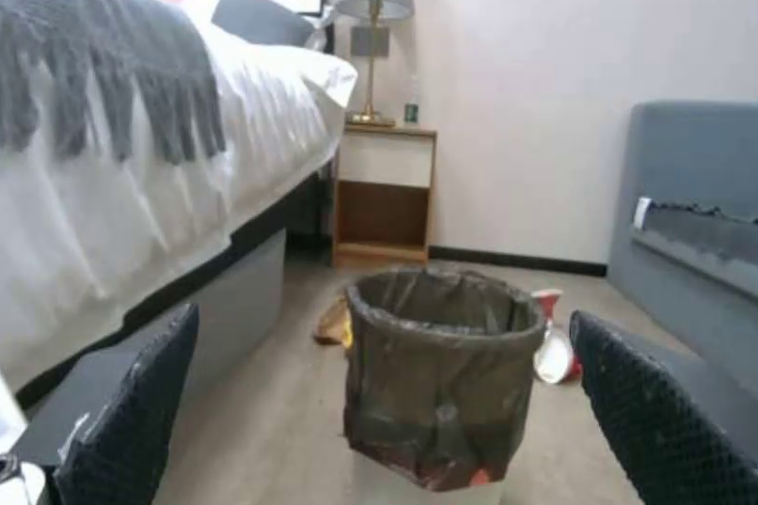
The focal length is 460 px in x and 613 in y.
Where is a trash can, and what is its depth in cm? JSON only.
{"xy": [446, 340], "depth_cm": 48.1}
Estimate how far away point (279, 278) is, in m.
1.299
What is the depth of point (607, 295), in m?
1.759
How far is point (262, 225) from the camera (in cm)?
118.7
